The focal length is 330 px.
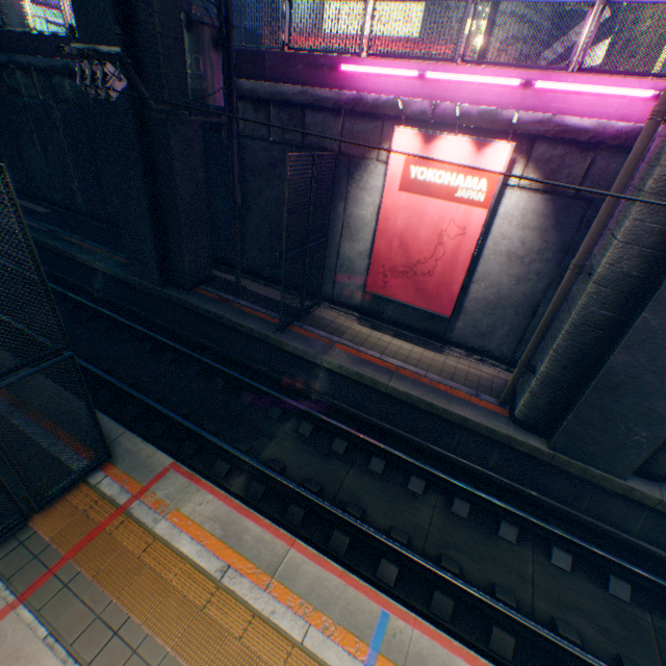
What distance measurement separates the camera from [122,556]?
15.9 ft

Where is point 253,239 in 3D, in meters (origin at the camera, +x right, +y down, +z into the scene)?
(-2.95, -3.45, 12.34)

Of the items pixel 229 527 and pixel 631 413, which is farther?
pixel 631 413

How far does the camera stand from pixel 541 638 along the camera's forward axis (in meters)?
5.51

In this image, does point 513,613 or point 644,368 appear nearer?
point 513,613

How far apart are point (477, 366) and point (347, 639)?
24.8 feet

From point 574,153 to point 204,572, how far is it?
10.5 metres

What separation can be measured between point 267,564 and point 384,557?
2484 mm

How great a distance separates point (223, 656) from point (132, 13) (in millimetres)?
12842

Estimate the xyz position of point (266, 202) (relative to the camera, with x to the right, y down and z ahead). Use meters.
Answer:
(-2.26, -4.46, 11.38)

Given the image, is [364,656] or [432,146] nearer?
[364,656]

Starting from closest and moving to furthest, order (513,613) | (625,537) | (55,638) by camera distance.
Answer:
(55,638) < (513,613) < (625,537)

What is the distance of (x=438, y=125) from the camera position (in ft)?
26.6

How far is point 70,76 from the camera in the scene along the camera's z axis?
1295 cm

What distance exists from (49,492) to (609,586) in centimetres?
1023

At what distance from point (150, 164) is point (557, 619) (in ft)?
46.9

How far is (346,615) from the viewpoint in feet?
15.1

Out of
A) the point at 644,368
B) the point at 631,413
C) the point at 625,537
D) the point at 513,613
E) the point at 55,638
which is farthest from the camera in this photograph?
the point at 625,537

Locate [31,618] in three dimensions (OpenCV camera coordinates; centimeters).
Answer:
(-378, 359, 418)

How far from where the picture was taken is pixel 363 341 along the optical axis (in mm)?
10359

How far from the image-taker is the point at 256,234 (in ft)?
39.9

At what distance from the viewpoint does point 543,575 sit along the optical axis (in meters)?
6.47

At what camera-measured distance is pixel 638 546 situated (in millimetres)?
7176
